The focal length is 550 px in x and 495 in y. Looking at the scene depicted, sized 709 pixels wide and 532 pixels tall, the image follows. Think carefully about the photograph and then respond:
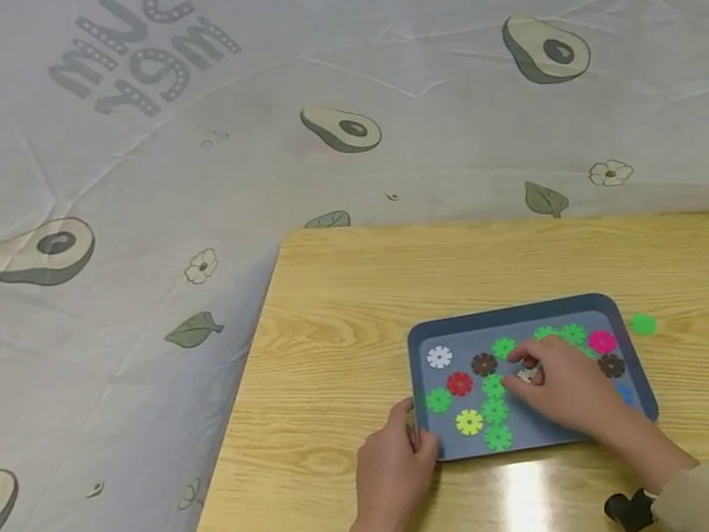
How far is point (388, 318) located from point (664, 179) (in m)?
0.423

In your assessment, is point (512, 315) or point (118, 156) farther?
point (512, 315)

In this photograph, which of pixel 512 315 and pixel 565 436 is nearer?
pixel 565 436

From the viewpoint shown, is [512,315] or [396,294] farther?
[396,294]

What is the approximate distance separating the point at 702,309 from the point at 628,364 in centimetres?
12.9

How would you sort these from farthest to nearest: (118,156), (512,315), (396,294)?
1. (396,294)
2. (512,315)
3. (118,156)

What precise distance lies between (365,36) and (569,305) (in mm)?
437

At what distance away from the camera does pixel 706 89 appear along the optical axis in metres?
0.531

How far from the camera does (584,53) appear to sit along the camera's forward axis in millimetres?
537

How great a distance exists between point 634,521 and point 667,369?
0.705 ft

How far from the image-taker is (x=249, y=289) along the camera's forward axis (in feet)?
2.902

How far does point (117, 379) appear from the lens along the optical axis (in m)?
0.727

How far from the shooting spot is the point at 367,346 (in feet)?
2.520

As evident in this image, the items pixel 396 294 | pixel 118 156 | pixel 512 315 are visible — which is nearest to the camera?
pixel 118 156

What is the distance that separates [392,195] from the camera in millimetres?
815

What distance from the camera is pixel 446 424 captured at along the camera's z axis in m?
0.680

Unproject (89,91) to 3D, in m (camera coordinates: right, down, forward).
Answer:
(-0.252, -0.187, 0.551)

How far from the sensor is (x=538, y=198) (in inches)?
30.03

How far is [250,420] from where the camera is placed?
767mm

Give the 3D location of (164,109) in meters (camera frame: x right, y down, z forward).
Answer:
(-0.203, -0.188, 0.612)

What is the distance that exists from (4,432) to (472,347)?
1.640 ft

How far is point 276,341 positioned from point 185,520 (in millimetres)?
307

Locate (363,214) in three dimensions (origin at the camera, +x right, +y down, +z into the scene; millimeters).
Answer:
(14, -89, 862)
